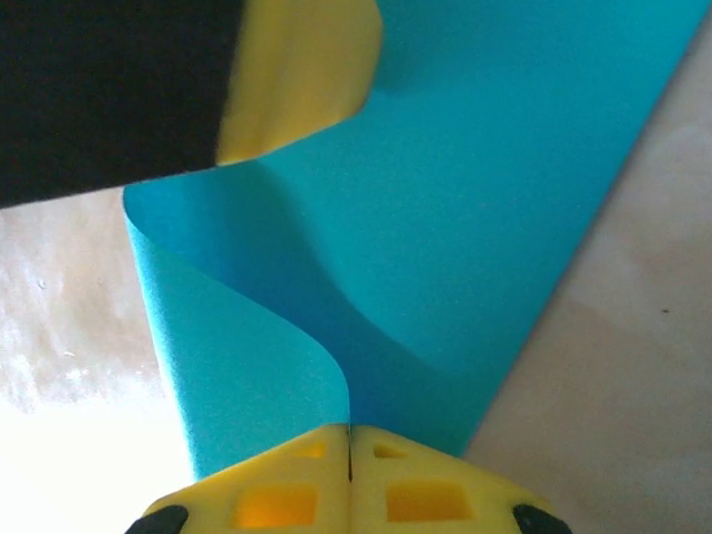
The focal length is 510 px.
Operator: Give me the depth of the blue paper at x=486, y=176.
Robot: ~8.4 cm
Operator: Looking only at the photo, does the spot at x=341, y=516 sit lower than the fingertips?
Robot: yes
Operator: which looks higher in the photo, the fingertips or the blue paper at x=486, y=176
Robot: the blue paper at x=486, y=176
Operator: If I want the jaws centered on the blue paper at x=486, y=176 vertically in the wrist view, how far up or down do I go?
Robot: 4.8 cm up
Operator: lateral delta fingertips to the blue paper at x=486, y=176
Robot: 2.3 cm right
